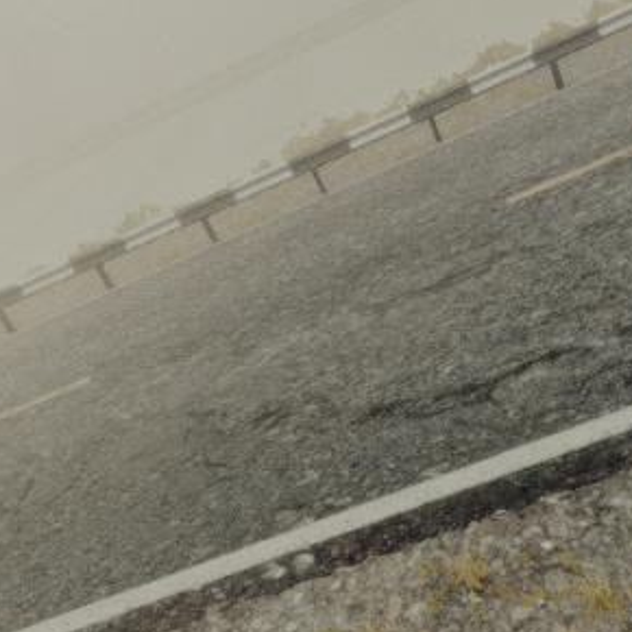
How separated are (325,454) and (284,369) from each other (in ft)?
4.58

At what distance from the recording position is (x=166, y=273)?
11.0 meters

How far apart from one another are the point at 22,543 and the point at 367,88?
1935 cm

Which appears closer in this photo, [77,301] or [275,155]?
[77,301]

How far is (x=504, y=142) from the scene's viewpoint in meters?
9.38

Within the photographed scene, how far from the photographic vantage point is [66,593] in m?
5.16

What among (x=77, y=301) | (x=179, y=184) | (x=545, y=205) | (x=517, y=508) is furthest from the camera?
(x=179, y=184)

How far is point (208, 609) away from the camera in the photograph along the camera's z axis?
461 cm

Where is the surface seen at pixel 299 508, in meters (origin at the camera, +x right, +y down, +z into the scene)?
(-0.13, 1.30, 4.90)

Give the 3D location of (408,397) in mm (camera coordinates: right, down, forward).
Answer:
(684, 597, 5394)

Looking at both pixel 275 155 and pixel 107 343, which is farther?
pixel 275 155

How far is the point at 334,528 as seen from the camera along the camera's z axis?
15.2ft

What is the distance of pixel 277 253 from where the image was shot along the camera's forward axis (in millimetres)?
9320

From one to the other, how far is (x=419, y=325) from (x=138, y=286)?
618 centimetres

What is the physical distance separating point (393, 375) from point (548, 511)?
1.77 m

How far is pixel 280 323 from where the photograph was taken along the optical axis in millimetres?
7342

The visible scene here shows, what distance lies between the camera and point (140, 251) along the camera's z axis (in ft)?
45.3

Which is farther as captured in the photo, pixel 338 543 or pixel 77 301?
pixel 77 301

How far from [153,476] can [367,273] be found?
306 centimetres

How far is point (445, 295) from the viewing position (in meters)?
6.40

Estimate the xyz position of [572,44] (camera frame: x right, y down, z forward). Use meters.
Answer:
(3.77, -4.06, 10.27)

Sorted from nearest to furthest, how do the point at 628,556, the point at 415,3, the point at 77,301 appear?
1. the point at 628,556
2. the point at 77,301
3. the point at 415,3

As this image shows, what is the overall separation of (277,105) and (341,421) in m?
24.7
